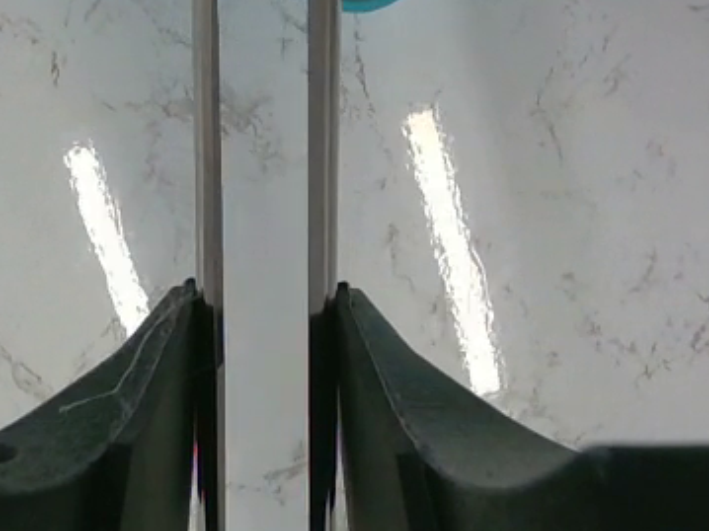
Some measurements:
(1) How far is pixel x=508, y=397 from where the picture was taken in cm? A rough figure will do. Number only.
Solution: 33
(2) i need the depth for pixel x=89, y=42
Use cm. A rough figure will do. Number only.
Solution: 28
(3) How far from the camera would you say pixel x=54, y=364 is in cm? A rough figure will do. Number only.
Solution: 32
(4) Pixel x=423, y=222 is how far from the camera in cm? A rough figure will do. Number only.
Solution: 30
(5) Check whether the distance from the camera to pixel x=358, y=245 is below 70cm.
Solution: yes
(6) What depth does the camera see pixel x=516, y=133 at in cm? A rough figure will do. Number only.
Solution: 29
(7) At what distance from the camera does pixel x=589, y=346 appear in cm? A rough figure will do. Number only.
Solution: 32
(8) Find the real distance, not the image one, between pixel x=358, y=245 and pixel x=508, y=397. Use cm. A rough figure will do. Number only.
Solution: 9
